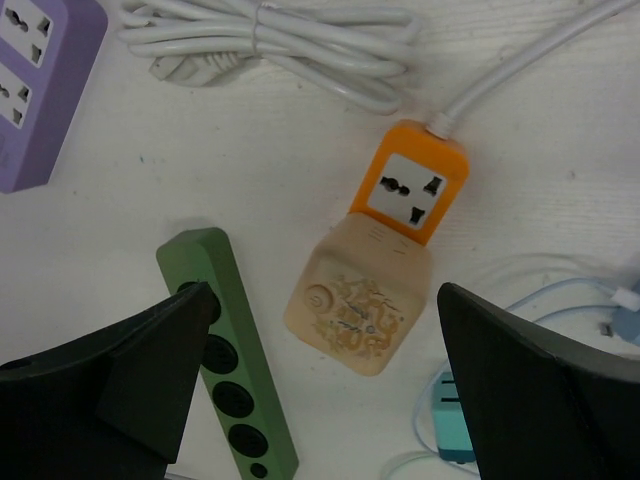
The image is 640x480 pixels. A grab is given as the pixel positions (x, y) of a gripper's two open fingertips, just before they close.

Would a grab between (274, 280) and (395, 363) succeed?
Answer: Yes

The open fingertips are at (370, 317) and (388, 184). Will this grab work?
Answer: No

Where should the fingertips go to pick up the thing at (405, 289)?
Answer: [[316, 215], [440, 295]]

